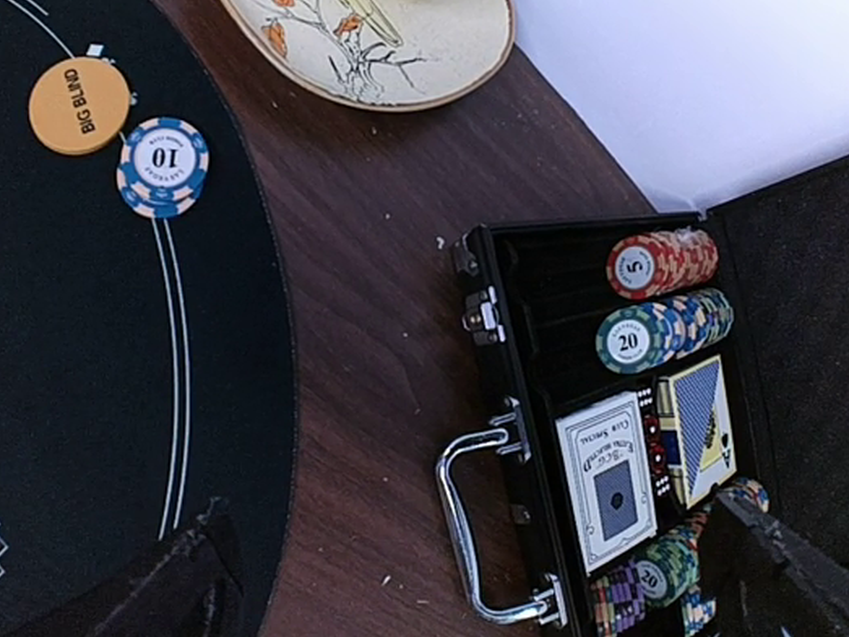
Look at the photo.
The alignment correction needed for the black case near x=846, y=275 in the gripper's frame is 24.7 centimeters to the right and 5.3 centimeters down.
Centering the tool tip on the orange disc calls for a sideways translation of 17.5 centimeters to the left.
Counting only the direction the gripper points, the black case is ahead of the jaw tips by 20.9 centimeters.
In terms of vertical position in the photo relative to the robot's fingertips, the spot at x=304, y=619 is further down.
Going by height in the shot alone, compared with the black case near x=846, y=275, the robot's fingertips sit lower.
